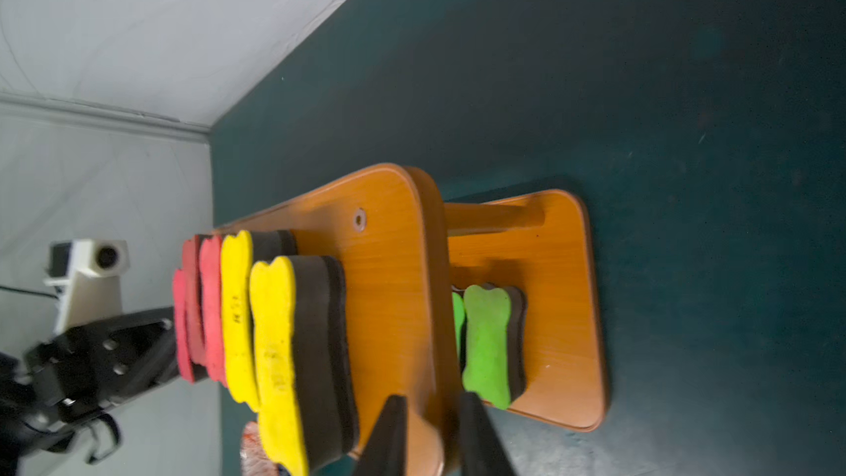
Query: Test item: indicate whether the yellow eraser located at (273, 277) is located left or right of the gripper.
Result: From what I can see, left.
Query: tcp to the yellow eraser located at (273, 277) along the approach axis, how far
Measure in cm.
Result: About 3.7 cm along the axis.
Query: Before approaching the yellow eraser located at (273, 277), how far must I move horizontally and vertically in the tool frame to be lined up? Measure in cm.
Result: Go 5.8 cm left and 2.0 cm up.
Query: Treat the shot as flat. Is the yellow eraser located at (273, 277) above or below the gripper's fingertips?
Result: In the shot, the yellow eraser located at (273, 277) is above the gripper's fingertips.
